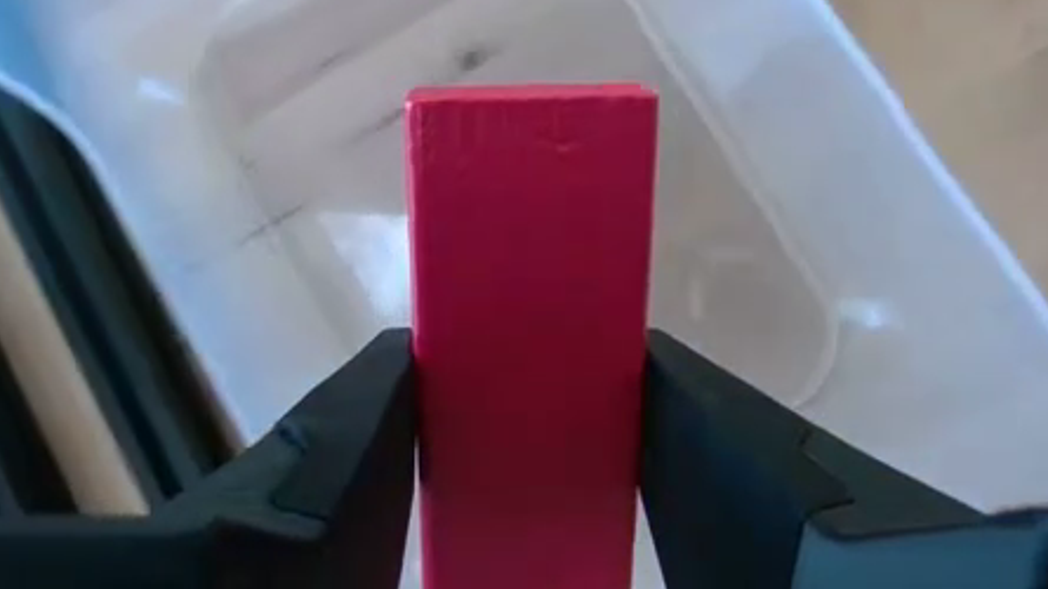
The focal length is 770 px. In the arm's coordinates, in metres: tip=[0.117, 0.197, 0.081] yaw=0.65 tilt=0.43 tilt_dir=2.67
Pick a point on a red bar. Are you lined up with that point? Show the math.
Red bar: at (535, 312)
Spot straight below the gripper: (527, 371)
Offset right in the image ≈ 0.003 m
Offset up in the image ≈ 0.009 m
Image right, in the arm's axes = (cos(yaw), sin(yaw)) = (cos(0.65), sin(0.65)) = (0.796, 0.605)
Image up, in the arm's axes = (-sin(yaw), cos(yaw)) = (-0.605, 0.796)
Move = offset right × image right + offset up × image up = 0.003 × (0.796, 0.605) + 0.009 × (-0.605, 0.796) = (-0.003, 0.009) m
Target = tip + move = (0.117, 0.197) + (-0.003, 0.009) = (0.114, 0.206) m
Distance to move = √((-0.003)² + 0.009²) = 0.009 m
Lined up (within 0.02 m)? 0.009 < 0.02, so yes
